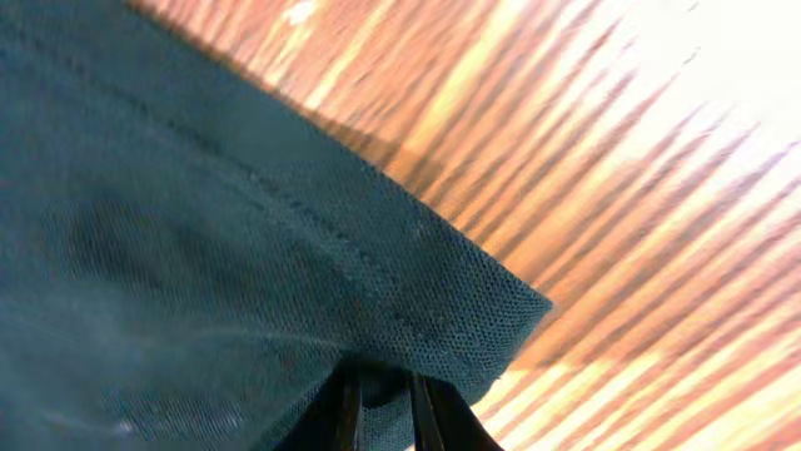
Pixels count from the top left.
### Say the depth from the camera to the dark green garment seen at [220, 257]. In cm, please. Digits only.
8.6

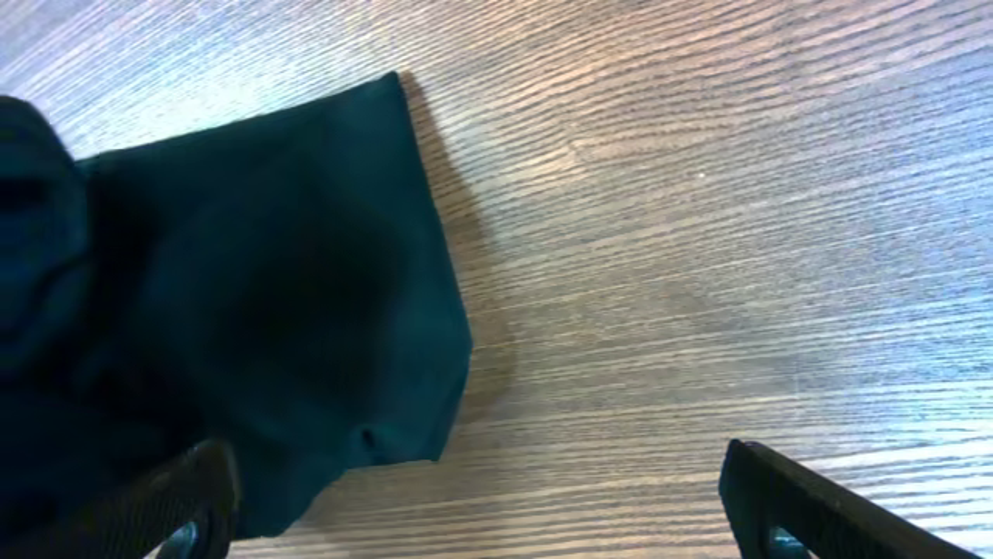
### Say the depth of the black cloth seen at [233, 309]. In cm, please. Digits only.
20.0

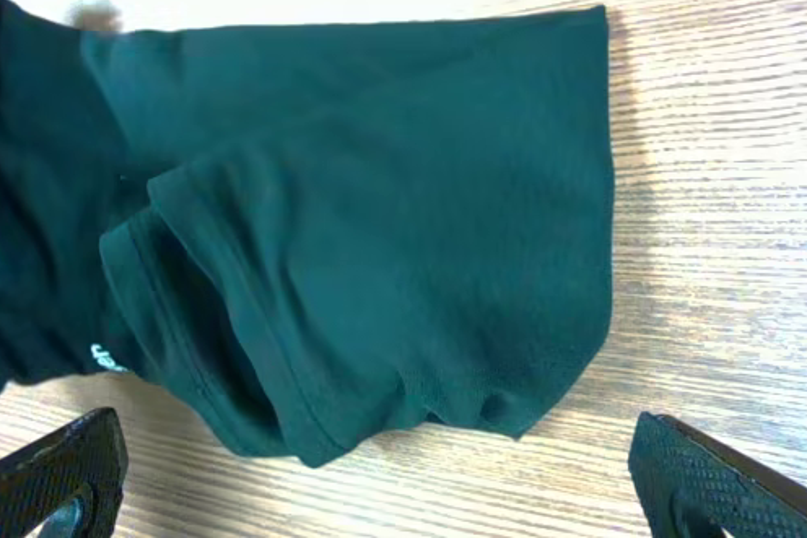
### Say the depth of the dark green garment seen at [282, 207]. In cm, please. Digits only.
20.6

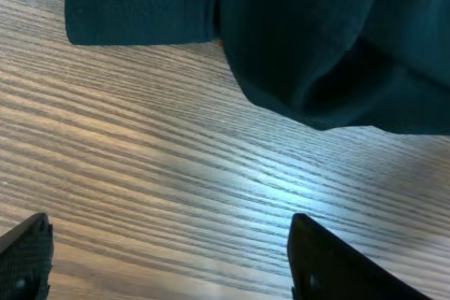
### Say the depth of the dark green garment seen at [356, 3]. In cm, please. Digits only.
14.5

